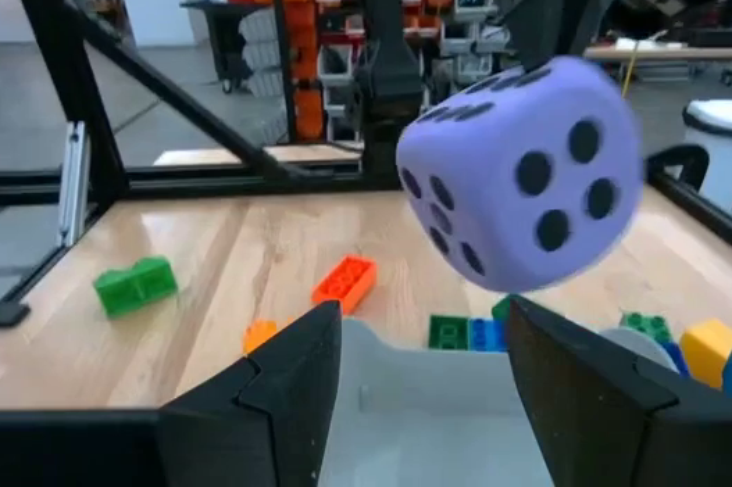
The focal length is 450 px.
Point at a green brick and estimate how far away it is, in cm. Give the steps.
Location: (449, 328)
Endpoints: (429, 331), (469, 334)
Apparent span = √((469 - 429)² + (334 - 331)²) = 40 px
True span ≈ 3.1 cm
Distance = focal length · true span / apparent span = 450 · 3.1 / 40 = 34.9 cm
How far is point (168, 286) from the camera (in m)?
0.421
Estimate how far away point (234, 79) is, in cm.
365.1
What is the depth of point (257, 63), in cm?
248.6
